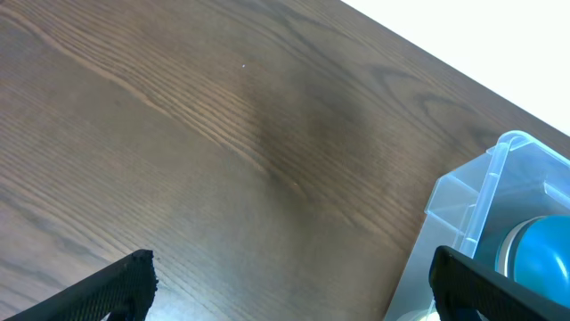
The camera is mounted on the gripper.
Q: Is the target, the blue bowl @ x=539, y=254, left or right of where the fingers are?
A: I'd say right.
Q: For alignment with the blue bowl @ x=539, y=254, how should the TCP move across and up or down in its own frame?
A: It's 11.6 in to the right and 6.8 in down in the gripper's frame.
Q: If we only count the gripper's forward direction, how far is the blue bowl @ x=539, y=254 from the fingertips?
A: Still 7.2 in.
